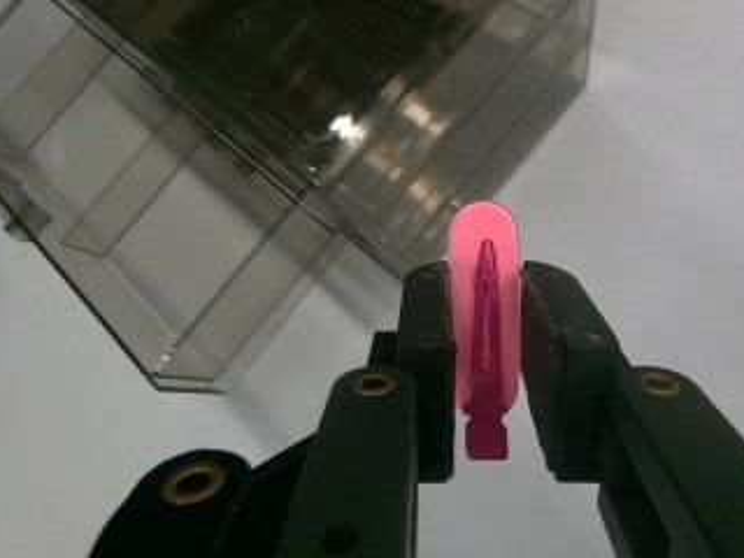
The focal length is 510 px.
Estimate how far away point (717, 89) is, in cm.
23.6
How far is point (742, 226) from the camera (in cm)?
21.7
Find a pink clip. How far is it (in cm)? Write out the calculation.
Position in the image: (484, 280)
Endpoints: (481, 203), (494, 458)
Size in the image = sqrt((494 - 481)^2 + (458 - 203)^2) = 255 px
Physical size: about 4.7 cm
Depth = focal length * physical size / size in the image = 510 * 4.7 / 255 = 9.4 cm
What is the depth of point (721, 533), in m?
0.047
